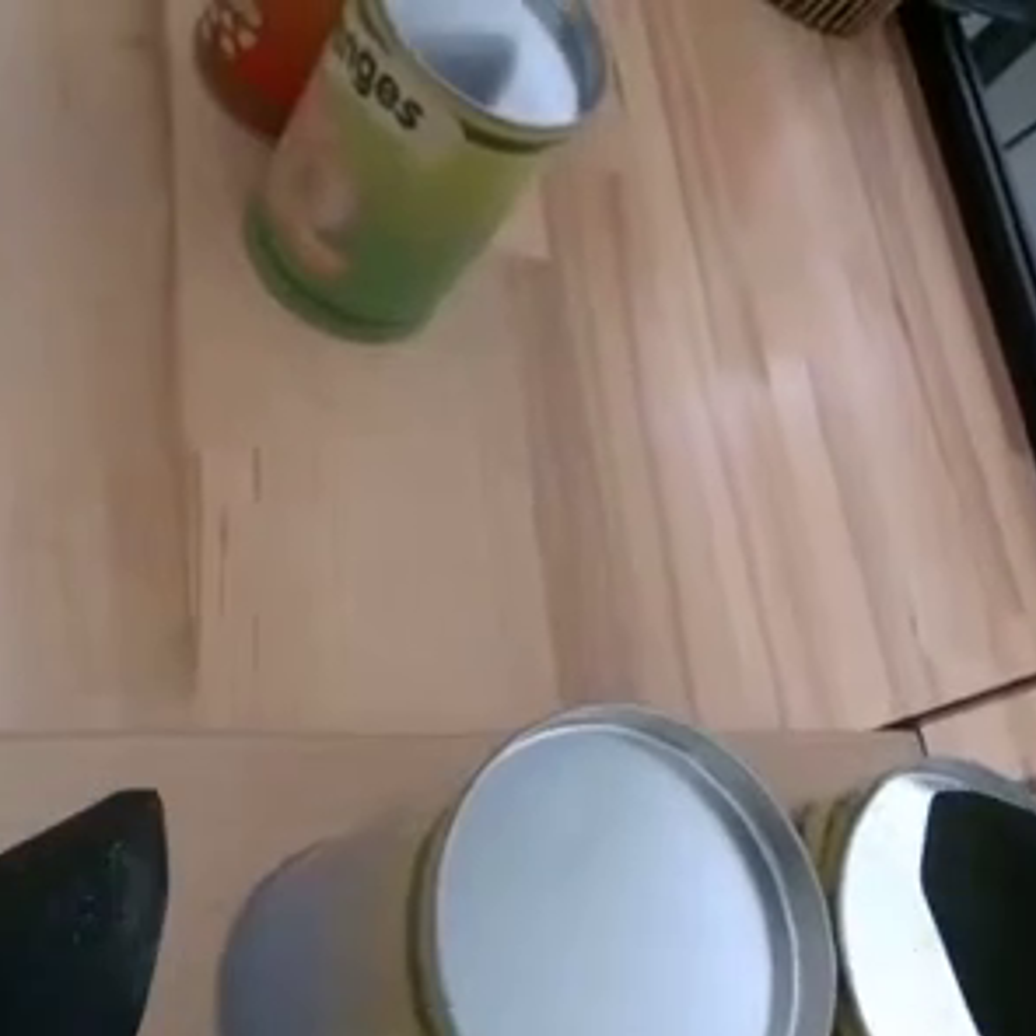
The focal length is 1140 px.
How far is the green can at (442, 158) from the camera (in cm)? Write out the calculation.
Actual size ≈ 6.1 cm
Endpoints: (306, 95), (519, 194)
Size in the image = √((519 - 306)² + (194 - 95)²) = 235 px
Distance = focal length · actual size / size in the image = 1140 · 6.1 / 235 = 29.6 cm
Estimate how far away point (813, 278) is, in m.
0.48
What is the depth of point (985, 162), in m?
0.55
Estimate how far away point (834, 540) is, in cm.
42.7
